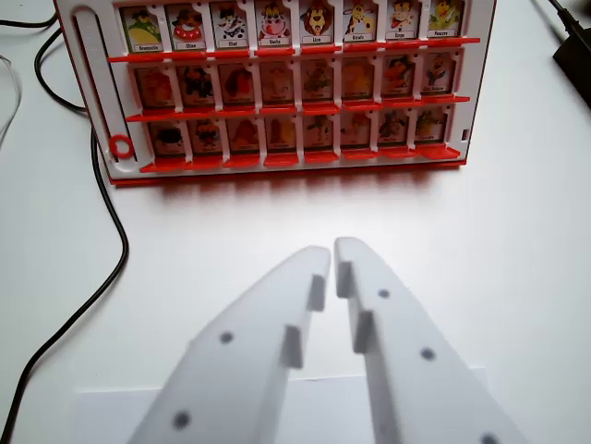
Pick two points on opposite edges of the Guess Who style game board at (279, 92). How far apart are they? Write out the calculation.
Actual span: about 30.6 cm
Edge pixels: (82, 92), (478, 92)
Span in pixels = 478 - 82 = 396 px
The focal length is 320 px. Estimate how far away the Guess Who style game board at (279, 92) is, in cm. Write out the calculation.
Depth = focal length * actual span / span in pixels = 320 * 30.6 / 396 = 24.7 cm
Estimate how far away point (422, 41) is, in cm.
23.2
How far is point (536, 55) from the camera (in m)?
0.332
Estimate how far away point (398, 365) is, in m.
0.058
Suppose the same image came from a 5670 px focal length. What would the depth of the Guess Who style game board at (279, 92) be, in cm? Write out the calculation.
Depth = focal length * actual span / span in pixels = 5670 * 30.6 / 396 = 438.1 cm
